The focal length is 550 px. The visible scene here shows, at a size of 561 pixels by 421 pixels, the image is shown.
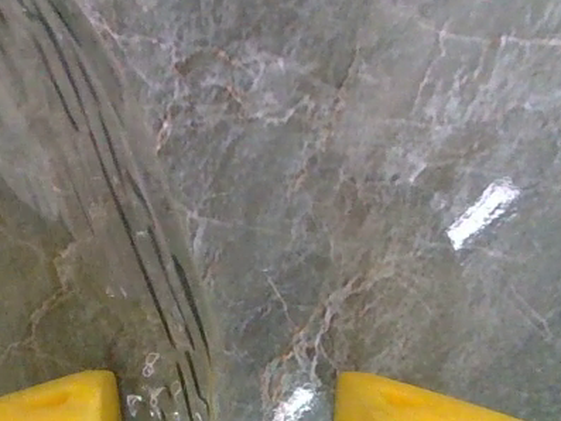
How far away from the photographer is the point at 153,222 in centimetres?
8.3

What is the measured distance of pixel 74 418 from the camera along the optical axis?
0.233 feet

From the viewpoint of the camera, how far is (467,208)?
0.276 ft

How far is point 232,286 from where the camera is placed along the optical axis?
0.087 m

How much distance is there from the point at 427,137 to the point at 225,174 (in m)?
0.029

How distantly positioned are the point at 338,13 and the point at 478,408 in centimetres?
5.7

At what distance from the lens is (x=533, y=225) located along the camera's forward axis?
3.37 inches

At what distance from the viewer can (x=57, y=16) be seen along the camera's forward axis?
0.073 m

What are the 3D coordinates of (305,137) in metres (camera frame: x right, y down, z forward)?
(0.004, -0.011, 0.080)

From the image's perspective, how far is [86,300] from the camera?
8.7 cm

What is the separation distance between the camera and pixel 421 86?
0.256 feet

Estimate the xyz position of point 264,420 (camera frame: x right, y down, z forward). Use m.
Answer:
(-0.003, 0.036, 0.095)

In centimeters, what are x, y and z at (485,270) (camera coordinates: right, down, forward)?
(3.1, 0.9, 8.8)

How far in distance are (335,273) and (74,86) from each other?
0.048 metres

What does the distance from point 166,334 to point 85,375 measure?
0.014 metres

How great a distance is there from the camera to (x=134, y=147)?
7.9cm

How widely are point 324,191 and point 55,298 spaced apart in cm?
4.6

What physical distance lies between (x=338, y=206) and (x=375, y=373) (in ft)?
0.097
